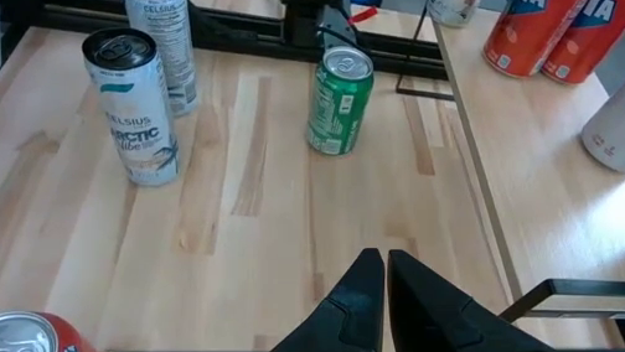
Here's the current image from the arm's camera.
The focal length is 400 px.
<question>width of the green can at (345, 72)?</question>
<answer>~6.0 cm</answer>
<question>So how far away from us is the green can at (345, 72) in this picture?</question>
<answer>~42.1 cm</answer>
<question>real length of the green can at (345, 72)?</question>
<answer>~12.7 cm</answer>
